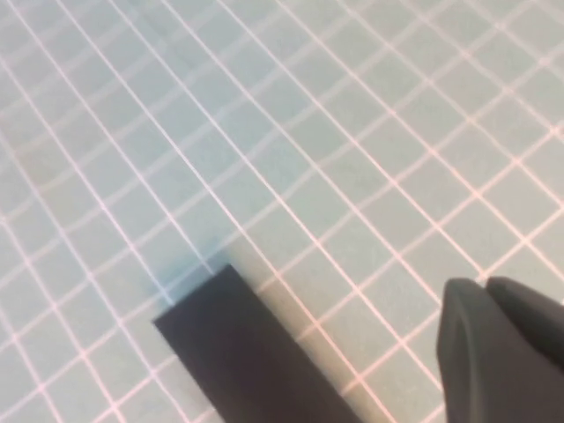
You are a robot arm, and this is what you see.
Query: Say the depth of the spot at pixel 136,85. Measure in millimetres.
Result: I'd say 527 millimetres.
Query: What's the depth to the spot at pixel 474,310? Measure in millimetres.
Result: The spot at pixel 474,310 sits about 92 millimetres away.
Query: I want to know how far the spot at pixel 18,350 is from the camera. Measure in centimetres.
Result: Maybe 43.7 centimetres.
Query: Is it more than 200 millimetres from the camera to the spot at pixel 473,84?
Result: Yes.
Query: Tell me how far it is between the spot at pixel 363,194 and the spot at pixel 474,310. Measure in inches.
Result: It comes to 14.4 inches.
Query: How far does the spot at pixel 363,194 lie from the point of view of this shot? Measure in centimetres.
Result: Depth: 45.3 centimetres.
